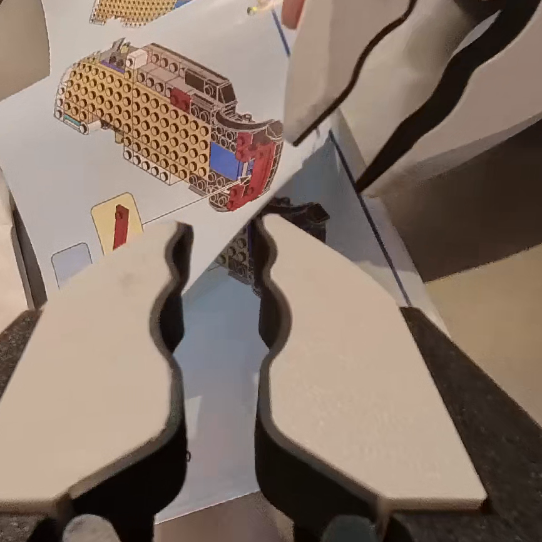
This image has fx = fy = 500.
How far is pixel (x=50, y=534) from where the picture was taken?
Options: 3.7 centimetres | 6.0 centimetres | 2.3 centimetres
6.0 centimetres

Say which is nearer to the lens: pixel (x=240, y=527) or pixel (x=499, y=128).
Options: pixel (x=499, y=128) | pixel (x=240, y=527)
pixel (x=499, y=128)

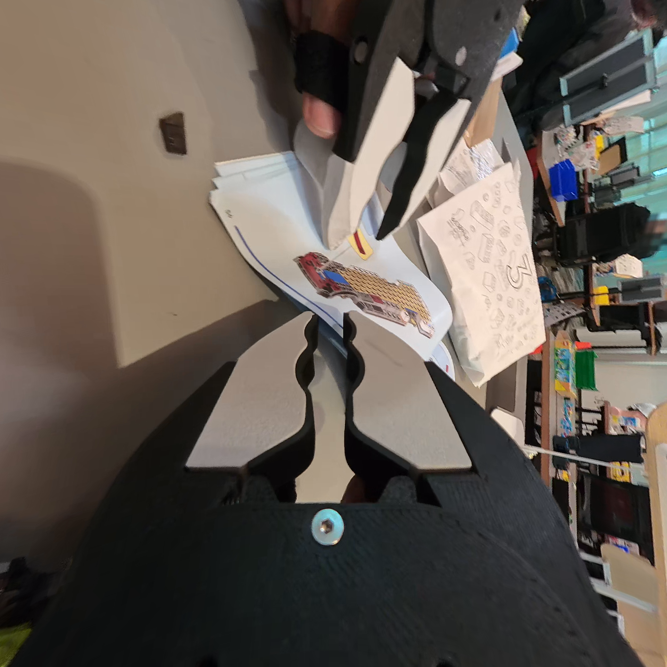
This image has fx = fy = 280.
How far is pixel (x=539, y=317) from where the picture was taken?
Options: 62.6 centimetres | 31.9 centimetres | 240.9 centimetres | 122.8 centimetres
31.9 centimetres

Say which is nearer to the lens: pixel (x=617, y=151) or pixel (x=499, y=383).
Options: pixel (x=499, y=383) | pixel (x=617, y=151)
pixel (x=499, y=383)

